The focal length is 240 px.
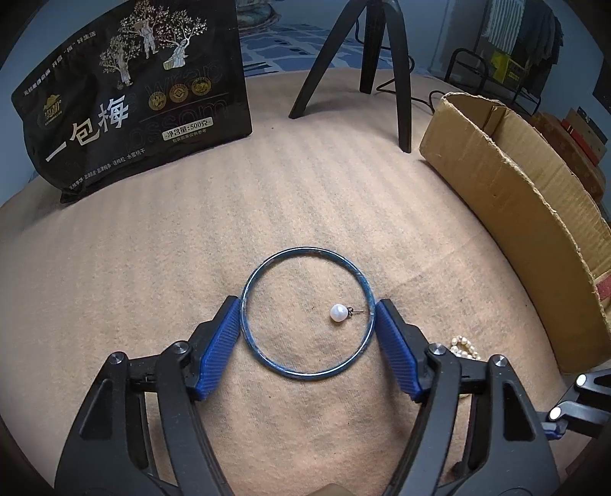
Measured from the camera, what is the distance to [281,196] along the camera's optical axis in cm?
15.6

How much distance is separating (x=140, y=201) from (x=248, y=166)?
94mm

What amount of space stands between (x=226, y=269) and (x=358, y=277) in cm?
7.4

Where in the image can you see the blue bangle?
(305,376)

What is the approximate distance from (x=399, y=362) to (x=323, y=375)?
0.038 m

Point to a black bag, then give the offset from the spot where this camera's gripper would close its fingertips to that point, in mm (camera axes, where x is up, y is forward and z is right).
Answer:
(133,99), offset (153, 0, -145)

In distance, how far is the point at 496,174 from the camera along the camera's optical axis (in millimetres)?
114

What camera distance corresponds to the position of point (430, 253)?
0.135 metres

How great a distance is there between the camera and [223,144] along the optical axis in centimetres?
18.9

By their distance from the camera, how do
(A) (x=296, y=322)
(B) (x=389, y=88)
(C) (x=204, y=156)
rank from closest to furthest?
1. (A) (x=296, y=322)
2. (C) (x=204, y=156)
3. (B) (x=389, y=88)

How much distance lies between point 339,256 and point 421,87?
14.59 inches

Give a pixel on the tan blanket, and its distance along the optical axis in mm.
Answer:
[152,267], 124 mm

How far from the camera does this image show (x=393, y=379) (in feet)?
0.318

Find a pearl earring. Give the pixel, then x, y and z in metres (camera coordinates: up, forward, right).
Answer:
[338,313], at (-0.036, 0.112, 0.016)

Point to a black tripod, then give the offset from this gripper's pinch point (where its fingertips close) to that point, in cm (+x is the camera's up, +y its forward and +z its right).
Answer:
[399,60], offset (19.4, 2.0, 8.2)

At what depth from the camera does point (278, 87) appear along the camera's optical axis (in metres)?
0.255

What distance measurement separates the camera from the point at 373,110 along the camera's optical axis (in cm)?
23.7

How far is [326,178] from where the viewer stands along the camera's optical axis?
6.58 inches

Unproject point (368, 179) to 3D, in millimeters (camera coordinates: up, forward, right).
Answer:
(46, 169, 47)

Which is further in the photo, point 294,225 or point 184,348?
point 294,225

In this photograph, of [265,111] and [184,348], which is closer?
[184,348]

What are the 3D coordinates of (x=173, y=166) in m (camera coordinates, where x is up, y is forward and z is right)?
(0.064, 0.174, -0.115)
